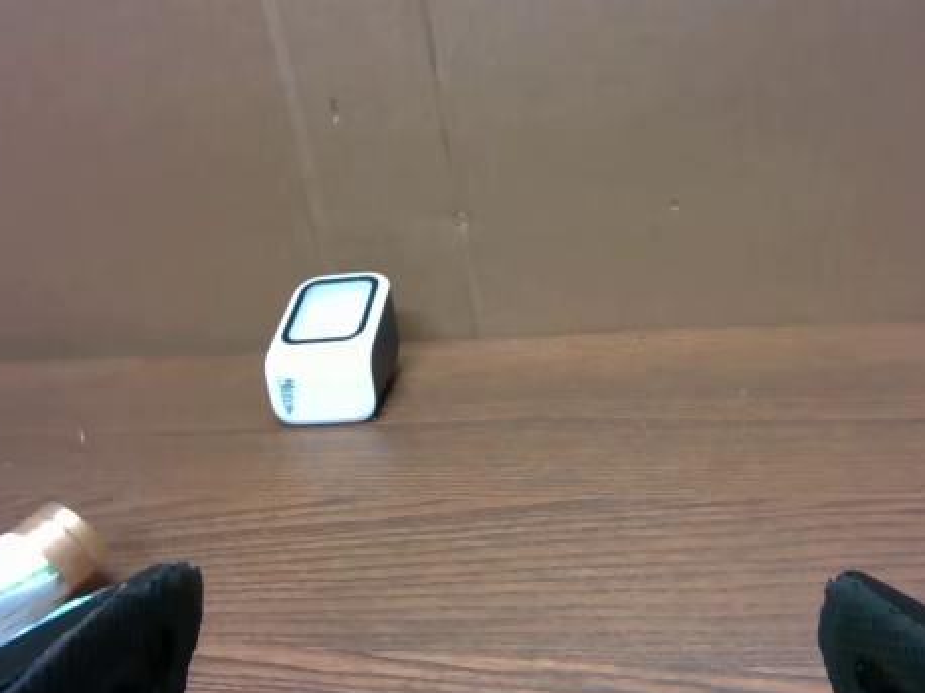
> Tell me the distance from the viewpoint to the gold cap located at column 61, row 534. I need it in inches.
I'd say 13.8in.
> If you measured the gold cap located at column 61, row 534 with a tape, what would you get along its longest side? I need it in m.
0.045m, roughly.
